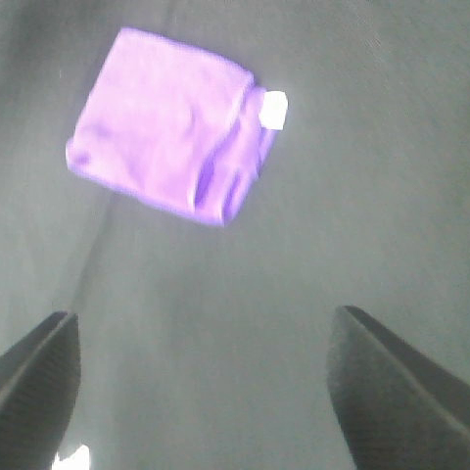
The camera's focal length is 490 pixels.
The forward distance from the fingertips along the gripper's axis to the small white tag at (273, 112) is 33.2 cm.
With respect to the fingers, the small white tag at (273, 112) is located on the right.
